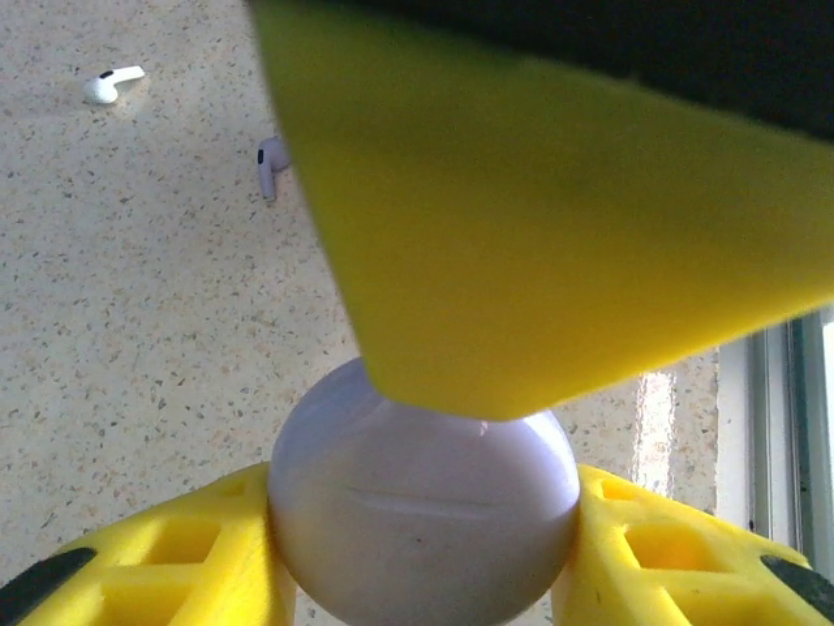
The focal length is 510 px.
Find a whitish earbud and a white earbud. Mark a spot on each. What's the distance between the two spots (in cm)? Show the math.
Whitish earbud: at (274, 159), depth ~ 25.1 cm
White earbud: at (99, 90), depth ~ 26.9 cm
Difference across the image ~ 10.8 cm
Depth difference = 26.9 - 25.1 = 1.8 cm
Total distance = sqrt(difference across the image**2 + depth difference**2) = sqrt(10.8**2 + 1.8**2) = 10.9 cm
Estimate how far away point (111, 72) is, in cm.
27.1
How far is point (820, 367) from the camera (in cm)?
21.2
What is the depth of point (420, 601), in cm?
7.3
